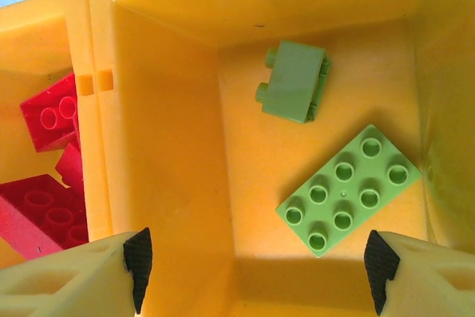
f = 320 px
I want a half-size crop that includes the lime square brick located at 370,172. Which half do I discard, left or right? left
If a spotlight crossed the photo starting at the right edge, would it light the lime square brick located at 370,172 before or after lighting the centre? before
